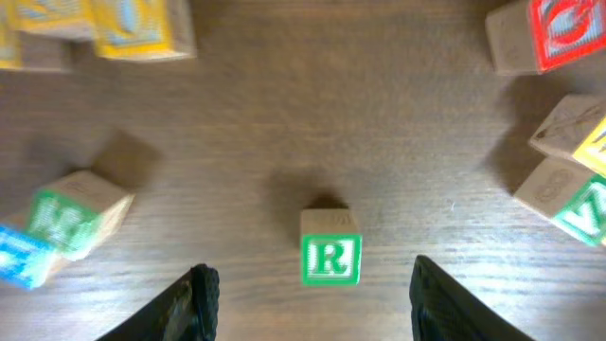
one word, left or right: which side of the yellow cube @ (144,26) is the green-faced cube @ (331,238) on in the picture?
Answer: right
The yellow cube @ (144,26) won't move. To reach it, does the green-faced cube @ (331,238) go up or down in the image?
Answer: up
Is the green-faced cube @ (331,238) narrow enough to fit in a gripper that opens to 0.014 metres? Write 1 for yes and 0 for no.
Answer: 0
